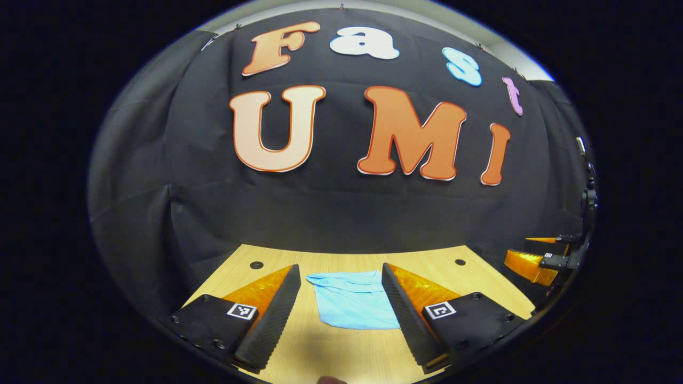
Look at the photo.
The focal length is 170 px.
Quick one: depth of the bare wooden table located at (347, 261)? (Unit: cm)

63.6

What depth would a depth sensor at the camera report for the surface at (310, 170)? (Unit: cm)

50.0

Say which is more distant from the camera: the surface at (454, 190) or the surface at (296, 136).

surface at (454, 190)

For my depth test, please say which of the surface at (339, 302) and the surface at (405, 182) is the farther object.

surface at (405, 182)

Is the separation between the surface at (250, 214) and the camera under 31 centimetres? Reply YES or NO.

NO

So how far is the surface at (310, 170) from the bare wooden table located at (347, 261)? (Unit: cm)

42.3

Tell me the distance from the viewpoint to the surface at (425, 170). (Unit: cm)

49.8

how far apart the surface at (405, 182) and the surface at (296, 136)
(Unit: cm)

37.4

